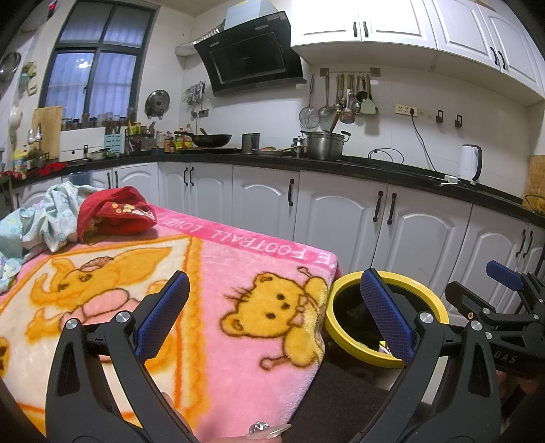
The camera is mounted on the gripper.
Operator: How far off is the point at 268,43 from whoever took this picture?
[A] 213.9 cm
[B] 111.3 cm
Robot: [B]
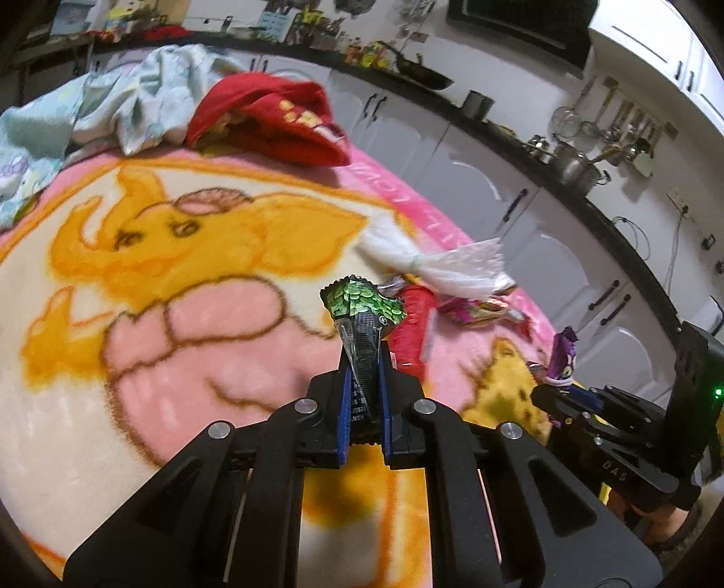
Operator: How far off is the point at 523,120 from whoever took this picture?
[A] 227.2 cm
[B] 103.3 cm
Robot: [B]
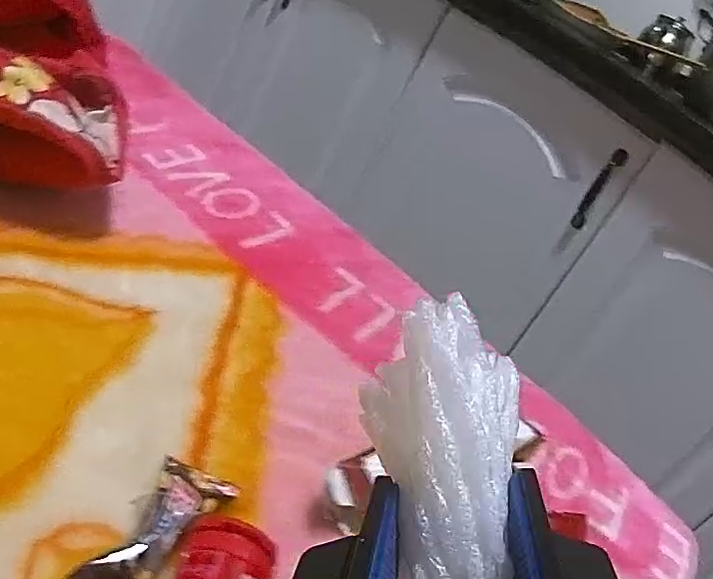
Operator: How far off is the point at 120,211 from whoever took this picture?
[A] 20.6 cm
[B] 36.2 cm
Robot: [B]
